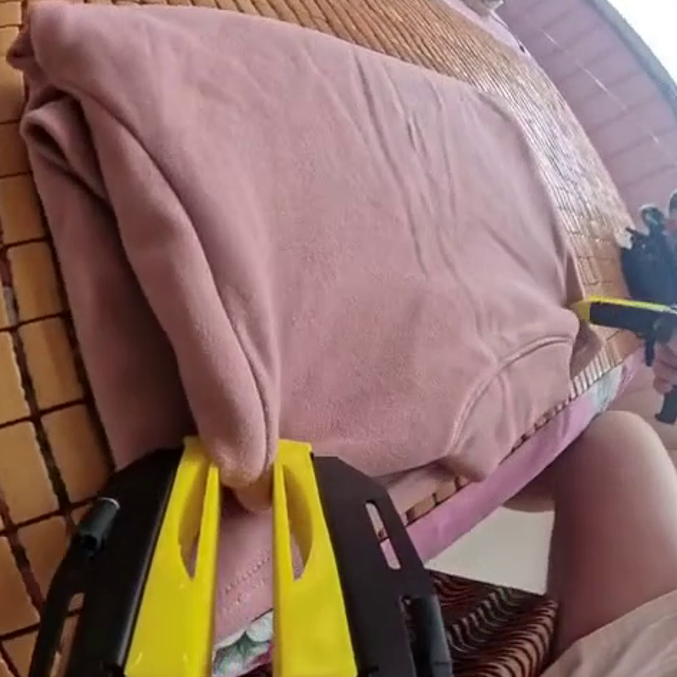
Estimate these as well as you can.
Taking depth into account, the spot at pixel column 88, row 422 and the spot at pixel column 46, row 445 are 2.1 cm apart.
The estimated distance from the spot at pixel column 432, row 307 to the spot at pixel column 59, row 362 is 23.0 cm.
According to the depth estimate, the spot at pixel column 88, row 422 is 15.1 cm from the camera.
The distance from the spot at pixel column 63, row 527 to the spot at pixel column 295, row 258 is 17.7 cm.
